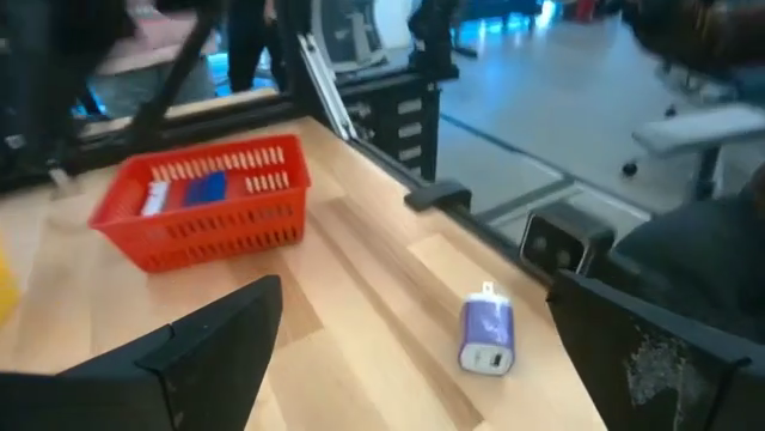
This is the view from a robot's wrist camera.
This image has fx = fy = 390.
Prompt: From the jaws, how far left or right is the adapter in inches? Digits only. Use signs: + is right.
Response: +1.8

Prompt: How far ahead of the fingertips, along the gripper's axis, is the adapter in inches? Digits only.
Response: 2.9

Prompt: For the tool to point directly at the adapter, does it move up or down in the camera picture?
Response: down

